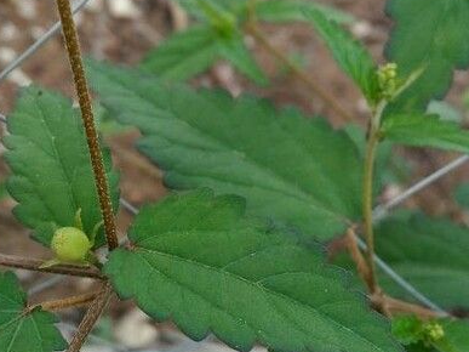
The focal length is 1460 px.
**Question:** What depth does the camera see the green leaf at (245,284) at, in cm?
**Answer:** 21.1 cm

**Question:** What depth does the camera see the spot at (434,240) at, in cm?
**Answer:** 30.7 cm

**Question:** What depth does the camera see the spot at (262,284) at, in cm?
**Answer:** 21.1 cm

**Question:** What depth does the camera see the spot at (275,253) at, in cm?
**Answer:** 21.3 cm

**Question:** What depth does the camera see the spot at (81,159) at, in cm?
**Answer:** 23.1 cm

